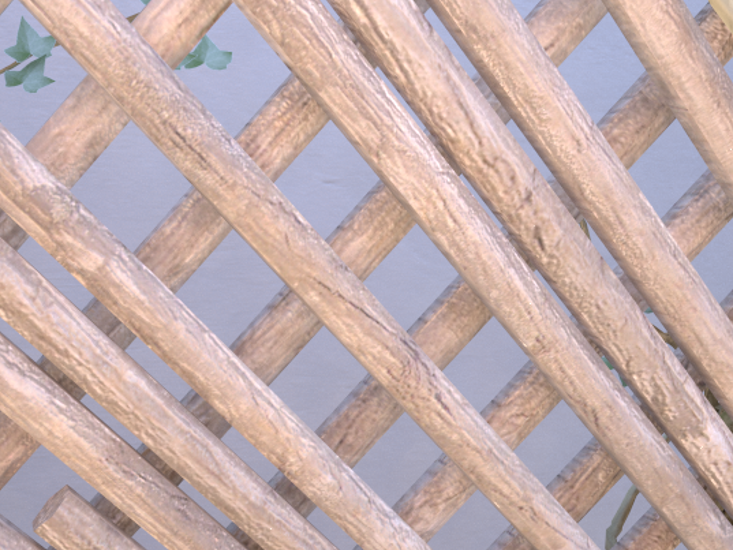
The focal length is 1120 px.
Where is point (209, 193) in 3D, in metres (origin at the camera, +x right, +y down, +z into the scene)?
(-0.08, -0.04, 0.64)

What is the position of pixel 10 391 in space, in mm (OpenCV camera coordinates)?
(-189, 60, 610)

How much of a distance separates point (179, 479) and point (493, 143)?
27 cm

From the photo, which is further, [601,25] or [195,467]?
[601,25]

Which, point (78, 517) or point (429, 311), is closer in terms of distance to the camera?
point (78, 517)

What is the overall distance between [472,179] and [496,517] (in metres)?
1.67

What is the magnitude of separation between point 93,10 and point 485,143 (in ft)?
0.70

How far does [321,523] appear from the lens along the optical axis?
86.5 inches

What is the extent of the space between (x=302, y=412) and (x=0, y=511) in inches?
23.3

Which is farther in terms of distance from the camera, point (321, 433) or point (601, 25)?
point (601, 25)

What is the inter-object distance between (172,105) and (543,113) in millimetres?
207

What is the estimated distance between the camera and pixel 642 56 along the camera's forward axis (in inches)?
28.5

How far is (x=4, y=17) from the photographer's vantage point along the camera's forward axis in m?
2.02

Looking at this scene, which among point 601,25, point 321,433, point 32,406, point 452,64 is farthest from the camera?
point 601,25

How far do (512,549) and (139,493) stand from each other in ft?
0.94

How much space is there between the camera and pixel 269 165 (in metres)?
0.71

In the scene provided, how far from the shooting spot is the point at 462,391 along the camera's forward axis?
223 cm

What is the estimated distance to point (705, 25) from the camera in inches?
31.0

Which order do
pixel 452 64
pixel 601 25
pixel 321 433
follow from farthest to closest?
pixel 601 25 → pixel 321 433 → pixel 452 64

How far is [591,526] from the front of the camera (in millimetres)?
2313

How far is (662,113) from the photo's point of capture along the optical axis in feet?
2.55

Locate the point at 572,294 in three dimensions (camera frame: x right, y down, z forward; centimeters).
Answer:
(12, 1, 71)

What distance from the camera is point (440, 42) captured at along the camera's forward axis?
0.67 m
